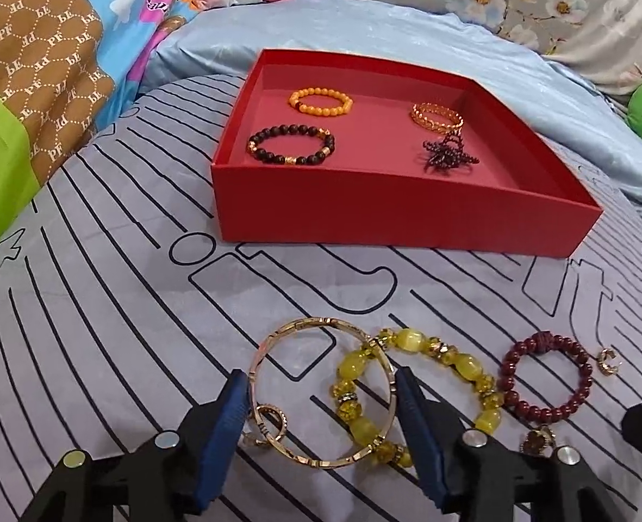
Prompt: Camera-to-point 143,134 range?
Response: About 254 mm

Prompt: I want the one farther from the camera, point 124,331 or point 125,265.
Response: Point 125,265

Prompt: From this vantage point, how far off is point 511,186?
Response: About 254 mm

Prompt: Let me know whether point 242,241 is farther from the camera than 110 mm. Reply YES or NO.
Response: YES

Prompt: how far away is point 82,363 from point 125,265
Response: About 59 mm

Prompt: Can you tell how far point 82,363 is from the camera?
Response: About 121 mm

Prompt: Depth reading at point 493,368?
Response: About 143 mm

